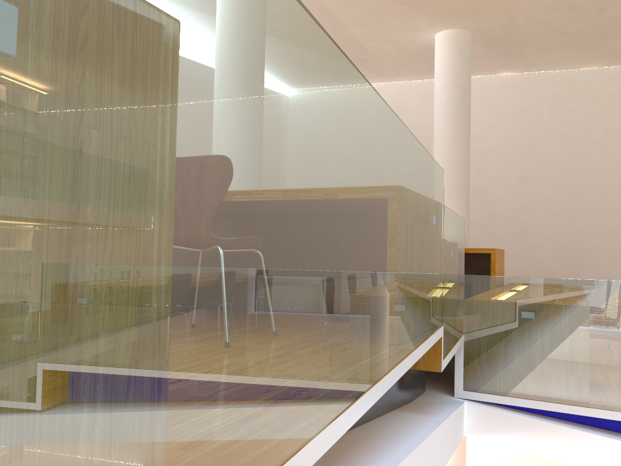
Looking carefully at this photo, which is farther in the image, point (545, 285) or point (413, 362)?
point (545, 285)

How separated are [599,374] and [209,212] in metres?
3.42

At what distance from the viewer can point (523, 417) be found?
3586 millimetres

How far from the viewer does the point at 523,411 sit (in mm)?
3696

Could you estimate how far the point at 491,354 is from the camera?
374cm

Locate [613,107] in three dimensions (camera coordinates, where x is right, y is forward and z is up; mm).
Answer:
(3969, 7515, 1642)

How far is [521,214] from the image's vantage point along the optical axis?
7.93 m

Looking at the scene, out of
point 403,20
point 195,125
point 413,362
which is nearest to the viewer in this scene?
point 195,125

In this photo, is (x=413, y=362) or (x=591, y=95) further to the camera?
(x=591, y=95)

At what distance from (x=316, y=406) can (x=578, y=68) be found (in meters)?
7.93

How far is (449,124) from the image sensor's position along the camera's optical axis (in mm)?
6650

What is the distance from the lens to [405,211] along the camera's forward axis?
1.89 metres

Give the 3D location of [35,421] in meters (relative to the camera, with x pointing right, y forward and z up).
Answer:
(-0.21, 0.44, -0.15)

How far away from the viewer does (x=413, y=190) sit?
202cm

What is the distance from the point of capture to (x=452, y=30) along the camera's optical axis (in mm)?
6684

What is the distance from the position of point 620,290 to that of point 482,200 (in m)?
4.86

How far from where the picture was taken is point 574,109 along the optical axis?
7.71m

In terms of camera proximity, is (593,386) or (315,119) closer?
(315,119)

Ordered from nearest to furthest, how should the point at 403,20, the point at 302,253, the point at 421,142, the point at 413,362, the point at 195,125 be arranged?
the point at 195,125
the point at 302,253
the point at 413,362
the point at 403,20
the point at 421,142

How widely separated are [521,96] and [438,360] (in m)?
6.23

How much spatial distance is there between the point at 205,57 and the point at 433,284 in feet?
6.66

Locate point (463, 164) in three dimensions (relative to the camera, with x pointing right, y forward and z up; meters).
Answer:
(1.76, 6.63, 0.79)

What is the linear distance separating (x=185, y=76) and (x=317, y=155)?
1.48ft
